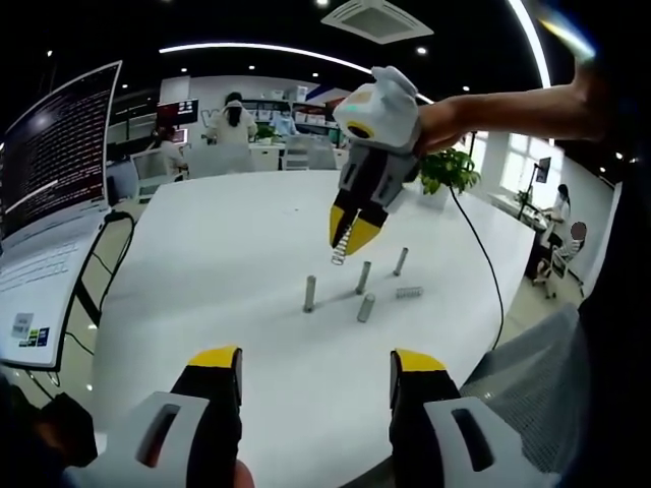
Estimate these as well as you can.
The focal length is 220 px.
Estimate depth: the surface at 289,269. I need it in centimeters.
~38.4 centimeters
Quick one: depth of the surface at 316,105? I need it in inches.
~184.8 inches
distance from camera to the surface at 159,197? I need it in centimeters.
~67.1 centimeters
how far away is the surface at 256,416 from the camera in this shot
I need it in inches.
~6.5 inches
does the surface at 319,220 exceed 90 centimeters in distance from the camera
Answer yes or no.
no
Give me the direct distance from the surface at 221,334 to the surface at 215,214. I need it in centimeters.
~42.6 centimeters
